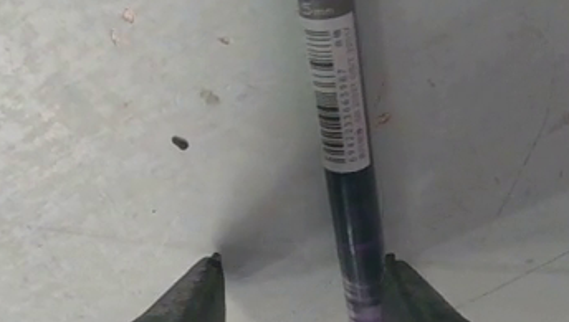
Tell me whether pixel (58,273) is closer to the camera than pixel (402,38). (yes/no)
No

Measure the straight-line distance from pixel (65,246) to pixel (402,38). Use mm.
80 millimetres

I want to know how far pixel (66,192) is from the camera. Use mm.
142 millimetres

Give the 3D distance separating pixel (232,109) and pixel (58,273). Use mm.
53 millimetres

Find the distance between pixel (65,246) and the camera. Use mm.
148 millimetres

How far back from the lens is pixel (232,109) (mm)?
135 millimetres

